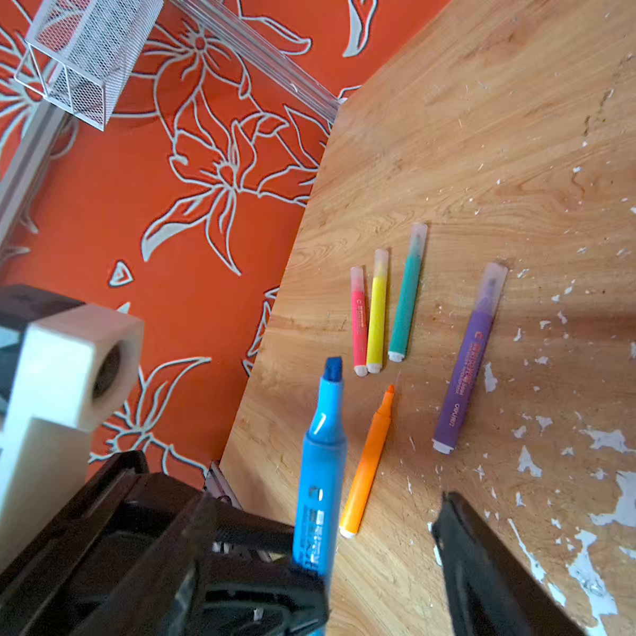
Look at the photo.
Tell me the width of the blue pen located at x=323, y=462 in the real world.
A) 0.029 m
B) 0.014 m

B

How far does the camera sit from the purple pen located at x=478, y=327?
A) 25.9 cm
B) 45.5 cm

A

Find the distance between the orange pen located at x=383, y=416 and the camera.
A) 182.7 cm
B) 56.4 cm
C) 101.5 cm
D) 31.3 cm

D

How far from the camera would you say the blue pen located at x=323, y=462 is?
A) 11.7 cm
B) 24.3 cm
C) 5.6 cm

A

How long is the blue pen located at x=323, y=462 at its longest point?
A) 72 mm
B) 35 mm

A

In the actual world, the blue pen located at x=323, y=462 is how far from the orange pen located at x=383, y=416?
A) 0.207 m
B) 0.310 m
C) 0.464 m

A

